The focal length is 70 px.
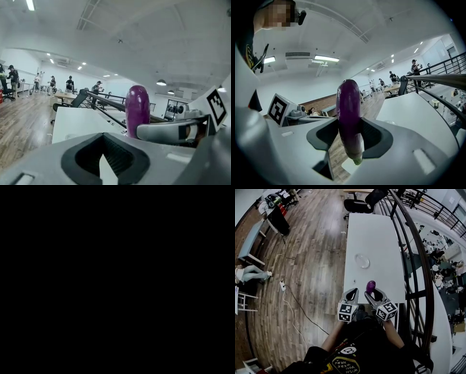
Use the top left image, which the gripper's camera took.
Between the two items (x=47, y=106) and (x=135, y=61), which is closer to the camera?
(x=47, y=106)

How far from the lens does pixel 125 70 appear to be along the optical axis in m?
4.260

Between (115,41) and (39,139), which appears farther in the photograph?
(115,41)

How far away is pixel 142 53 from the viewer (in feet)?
10.677

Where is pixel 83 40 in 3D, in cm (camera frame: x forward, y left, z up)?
(248.8, 122.5, 217.3)

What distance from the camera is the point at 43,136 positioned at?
883 mm

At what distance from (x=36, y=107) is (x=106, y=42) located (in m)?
3.976

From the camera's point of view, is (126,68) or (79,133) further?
(126,68)

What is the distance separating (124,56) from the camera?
3.506m

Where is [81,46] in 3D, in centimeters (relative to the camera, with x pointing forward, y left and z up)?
(250.4, 132.2, 191.4)

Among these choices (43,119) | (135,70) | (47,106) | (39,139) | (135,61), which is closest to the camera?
(39,139)

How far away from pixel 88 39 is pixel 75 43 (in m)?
0.581

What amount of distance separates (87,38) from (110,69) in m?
1.800

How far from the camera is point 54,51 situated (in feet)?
6.202

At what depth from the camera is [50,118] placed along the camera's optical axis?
5.340 feet

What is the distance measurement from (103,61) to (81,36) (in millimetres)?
1464

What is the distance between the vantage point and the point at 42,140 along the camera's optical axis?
76.7cm

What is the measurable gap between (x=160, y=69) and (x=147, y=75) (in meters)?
1.053

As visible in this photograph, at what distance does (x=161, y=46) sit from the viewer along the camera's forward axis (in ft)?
8.907

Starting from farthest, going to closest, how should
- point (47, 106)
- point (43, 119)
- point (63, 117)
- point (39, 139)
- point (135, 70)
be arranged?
point (135, 70) → point (47, 106) → point (43, 119) → point (39, 139) → point (63, 117)

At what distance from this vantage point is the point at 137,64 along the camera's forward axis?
405.5 cm

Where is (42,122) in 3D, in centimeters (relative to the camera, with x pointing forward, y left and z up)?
(127.5, 195.8, -78.6)

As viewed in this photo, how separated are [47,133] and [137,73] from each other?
16.860 feet
